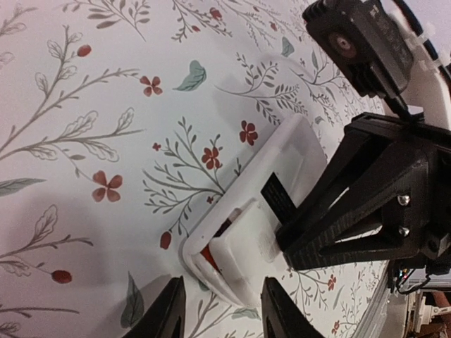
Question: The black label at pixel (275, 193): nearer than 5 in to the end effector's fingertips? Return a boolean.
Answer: true

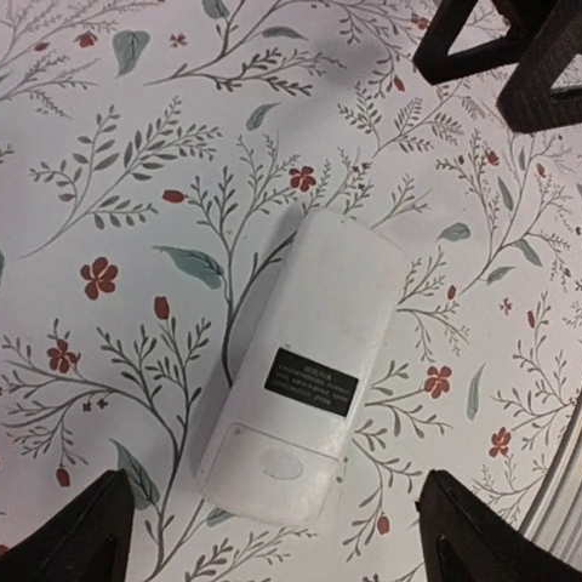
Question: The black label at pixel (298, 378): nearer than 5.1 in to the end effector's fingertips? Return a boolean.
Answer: true

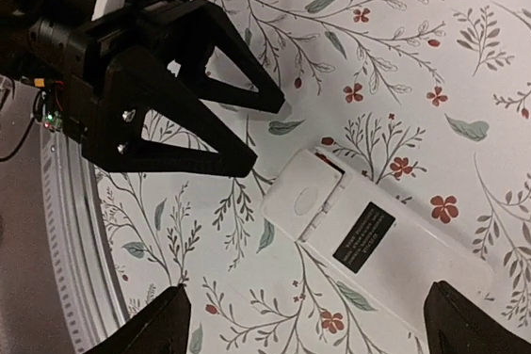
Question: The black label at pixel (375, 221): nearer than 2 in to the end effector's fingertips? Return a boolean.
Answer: false

